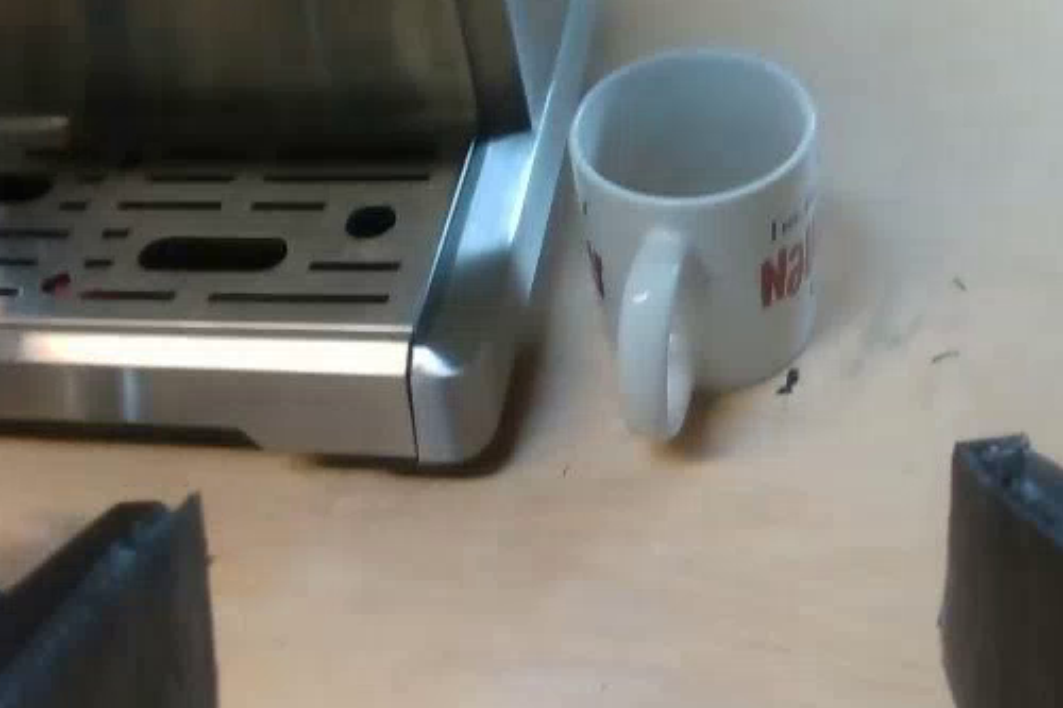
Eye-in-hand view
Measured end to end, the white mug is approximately 12.0 centimetres.
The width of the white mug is 7.7 centimetres.
